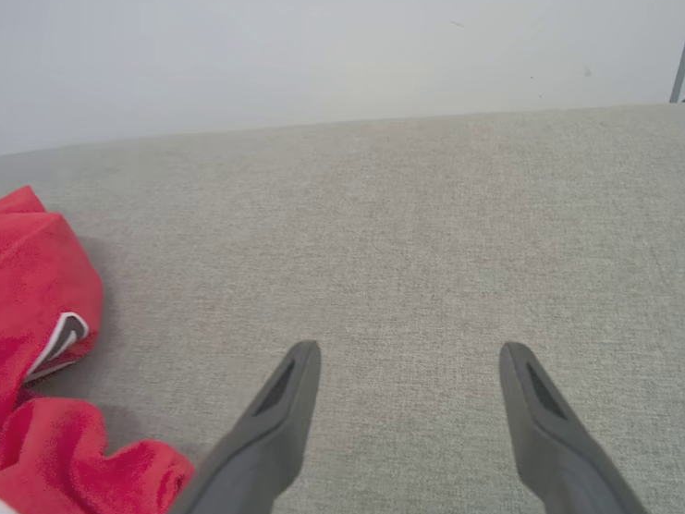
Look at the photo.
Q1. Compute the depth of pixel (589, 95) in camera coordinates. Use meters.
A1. 0.529 m.

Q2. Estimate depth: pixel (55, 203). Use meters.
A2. 0.394 m.

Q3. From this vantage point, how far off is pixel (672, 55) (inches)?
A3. 18.8 in.

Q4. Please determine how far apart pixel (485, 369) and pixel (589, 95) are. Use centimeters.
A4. 47.5 cm.

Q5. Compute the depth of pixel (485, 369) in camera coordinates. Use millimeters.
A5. 196 mm.

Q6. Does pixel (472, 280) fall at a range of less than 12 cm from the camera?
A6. No.

